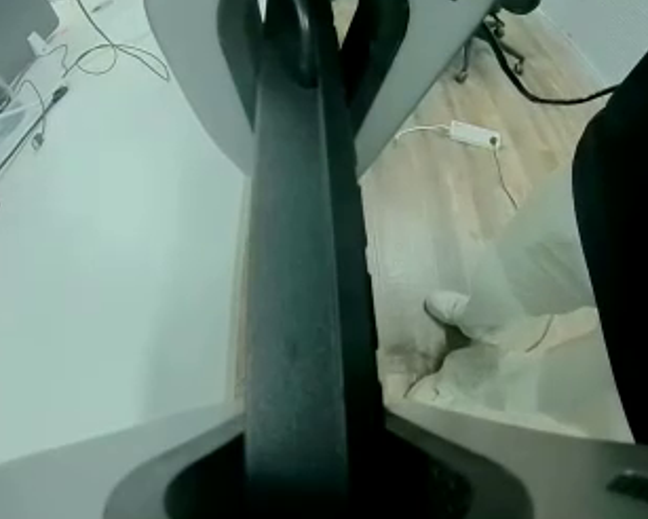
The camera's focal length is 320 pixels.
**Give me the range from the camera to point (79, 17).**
0.57 m, roughly.

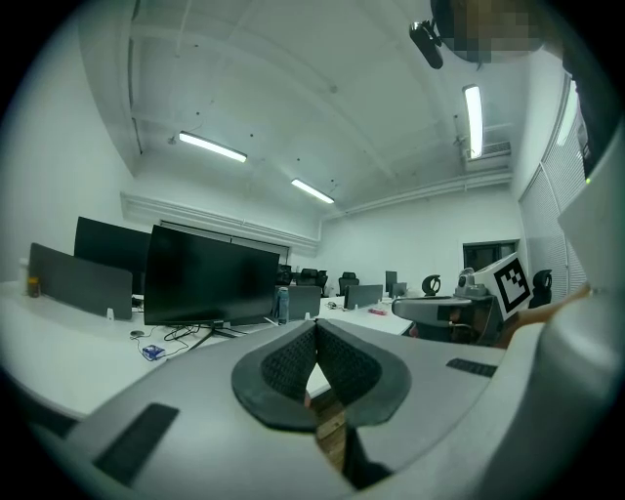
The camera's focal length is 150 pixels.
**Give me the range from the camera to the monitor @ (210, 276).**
0.54 m, roughly.

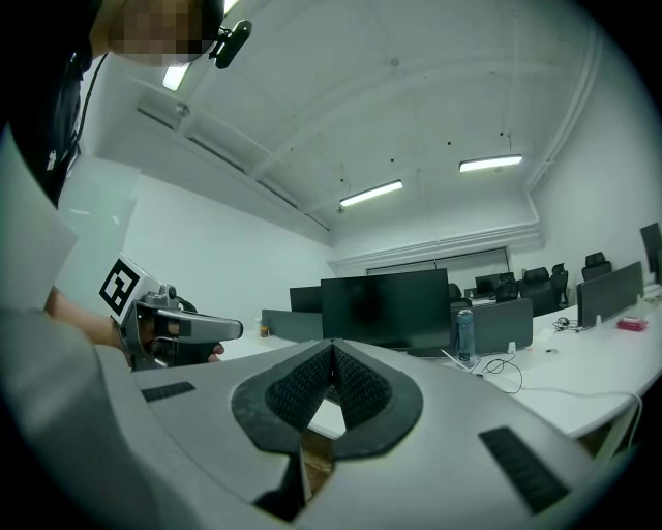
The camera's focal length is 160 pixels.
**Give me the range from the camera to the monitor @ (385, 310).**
0.69 m, roughly.

